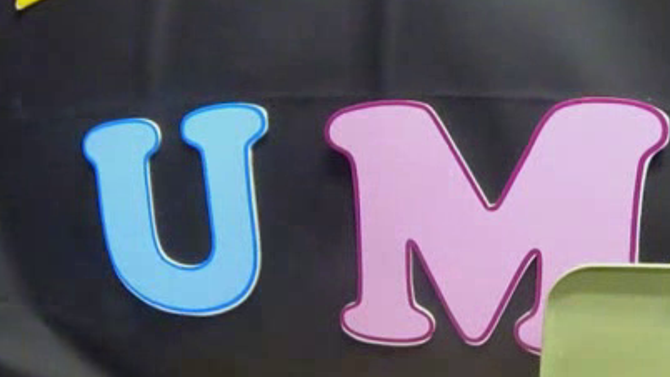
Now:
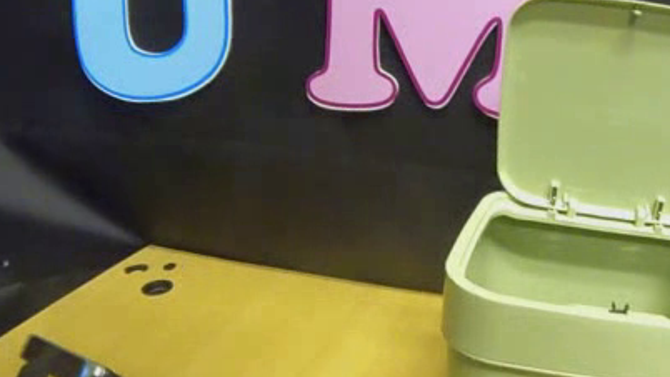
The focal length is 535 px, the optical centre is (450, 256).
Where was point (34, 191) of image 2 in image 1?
[73, 368]
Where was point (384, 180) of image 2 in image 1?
out of view
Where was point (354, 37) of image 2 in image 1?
[386, 269]
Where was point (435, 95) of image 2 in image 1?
[474, 333]
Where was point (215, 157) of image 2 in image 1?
[253, 367]
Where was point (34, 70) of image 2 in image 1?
[66, 253]
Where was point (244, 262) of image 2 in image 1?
out of view
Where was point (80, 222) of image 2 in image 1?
out of view
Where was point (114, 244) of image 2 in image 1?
out of view
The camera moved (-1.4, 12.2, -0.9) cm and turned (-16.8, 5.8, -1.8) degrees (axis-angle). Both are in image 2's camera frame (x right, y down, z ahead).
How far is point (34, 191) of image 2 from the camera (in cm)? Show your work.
Match in image 1: (73, 368)
Lens distortion: too large to triangulate
Depth ≈ 76.2 cm
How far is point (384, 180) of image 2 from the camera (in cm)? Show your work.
Match in image 1: out of view, so can't triangulate
Depth ≈ 68.1 cm
